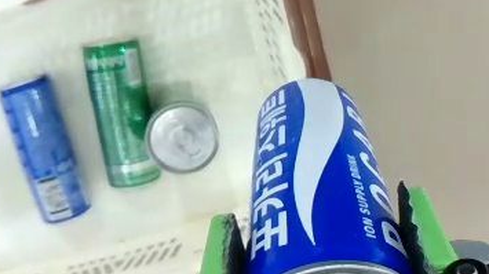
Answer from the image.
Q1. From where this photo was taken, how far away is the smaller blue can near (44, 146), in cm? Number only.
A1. 39.5

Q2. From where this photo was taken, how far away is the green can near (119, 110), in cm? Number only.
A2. 40.9

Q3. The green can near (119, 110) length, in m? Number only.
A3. 0.126

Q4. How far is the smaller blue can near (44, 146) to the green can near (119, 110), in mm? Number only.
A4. 76

